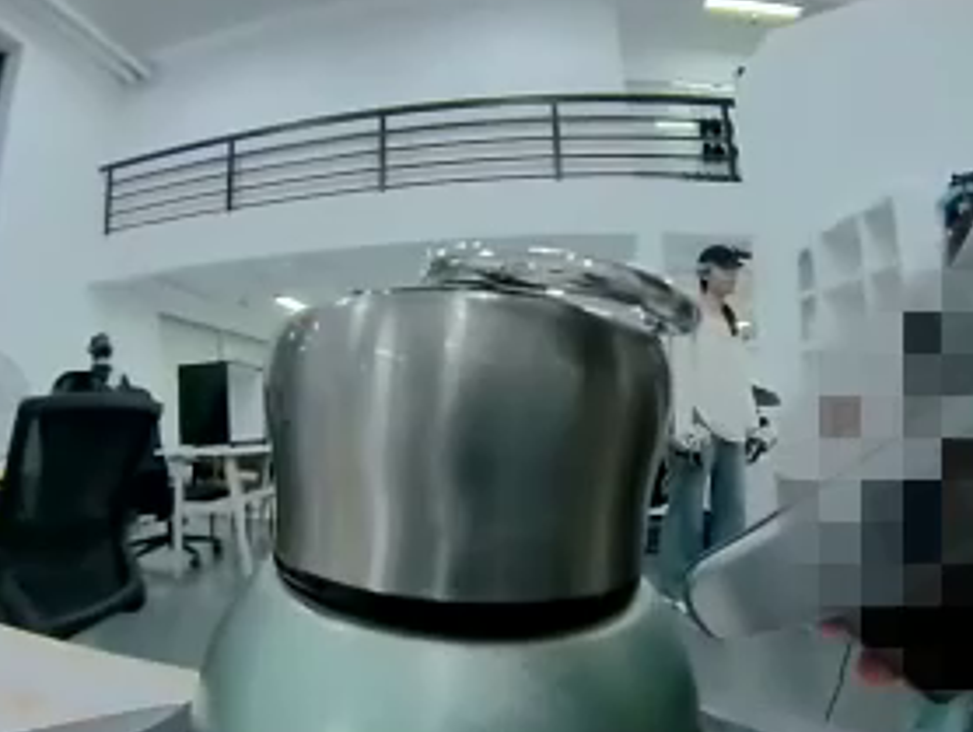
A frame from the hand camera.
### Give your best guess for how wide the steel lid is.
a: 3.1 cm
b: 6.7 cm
b

